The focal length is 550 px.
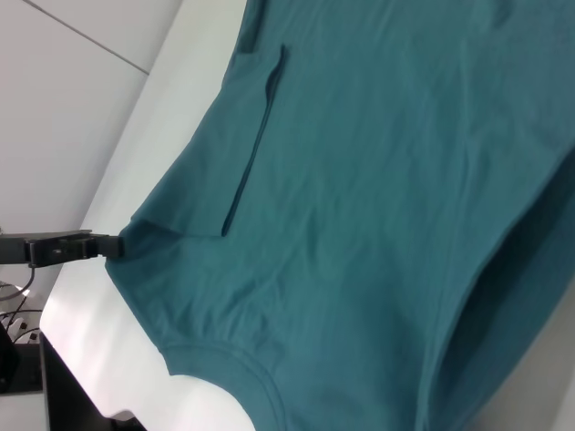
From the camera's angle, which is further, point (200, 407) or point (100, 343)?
point (100, 343)

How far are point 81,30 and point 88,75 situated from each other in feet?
0.237

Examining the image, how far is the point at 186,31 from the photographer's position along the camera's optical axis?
868mm

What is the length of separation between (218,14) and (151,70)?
0.251 m

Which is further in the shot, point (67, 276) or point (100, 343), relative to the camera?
point (67, 276)

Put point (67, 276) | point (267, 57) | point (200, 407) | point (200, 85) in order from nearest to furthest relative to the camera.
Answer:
1. point (200, 407)
2. point (267, 57)
3. point (200, 85)
4. point (67, 276)

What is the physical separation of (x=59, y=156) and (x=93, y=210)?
0.362ft

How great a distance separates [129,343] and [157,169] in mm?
231

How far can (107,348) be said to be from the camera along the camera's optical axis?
62.7cm

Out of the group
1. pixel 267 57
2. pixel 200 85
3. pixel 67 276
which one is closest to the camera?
pixel 267 57

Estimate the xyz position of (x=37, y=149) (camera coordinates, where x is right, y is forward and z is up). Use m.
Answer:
(-0.404, 0.907, 0.106)

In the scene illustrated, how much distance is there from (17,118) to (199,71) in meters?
0.352

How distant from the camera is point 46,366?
0.860 m

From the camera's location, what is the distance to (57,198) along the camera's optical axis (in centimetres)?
92.9

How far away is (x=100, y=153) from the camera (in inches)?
37.83

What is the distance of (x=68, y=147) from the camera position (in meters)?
0.933

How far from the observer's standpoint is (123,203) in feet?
2.551

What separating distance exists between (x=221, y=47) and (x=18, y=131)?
40.5 centimetres

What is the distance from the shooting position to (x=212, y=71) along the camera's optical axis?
68.3 centimetres

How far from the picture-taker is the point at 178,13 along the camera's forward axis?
3.198ft

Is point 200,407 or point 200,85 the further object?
point 200,85

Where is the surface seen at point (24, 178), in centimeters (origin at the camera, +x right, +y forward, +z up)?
(-42.3, 90.0, 6.0)

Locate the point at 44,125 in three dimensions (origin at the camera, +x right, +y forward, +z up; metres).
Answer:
(-0.395, 0.910, 0.147)
